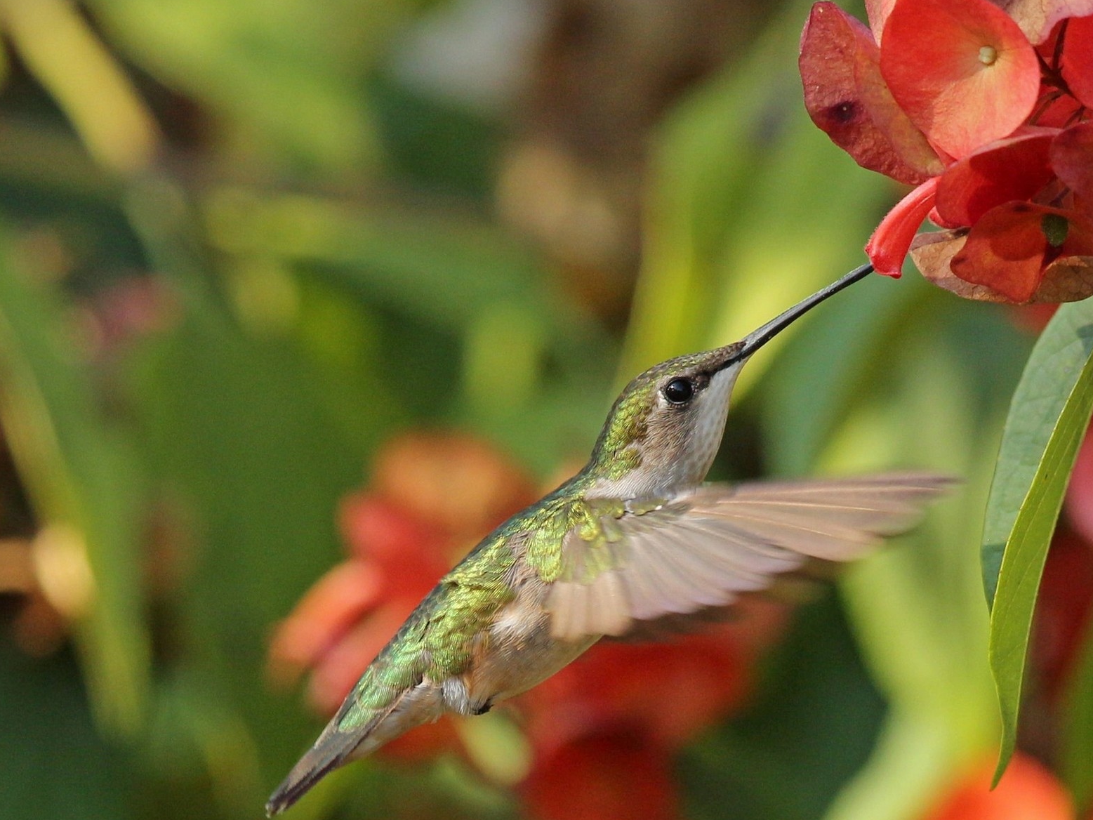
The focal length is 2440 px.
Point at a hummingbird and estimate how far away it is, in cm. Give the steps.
Position in the image: (610, 558)
Opposite edges: (267, 799), (868, 272)
Span in pixels = sqrt((868 - 267)**2 + (799 - 272)**2) = 799 px
Real span ~ 9.3 cm
Depth = focal length * real span / span in pixels = 2440 * 9.3 / 799 = 28.4 cm
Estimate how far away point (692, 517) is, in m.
0.268
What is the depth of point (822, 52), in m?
0.215
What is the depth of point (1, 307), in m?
0.413
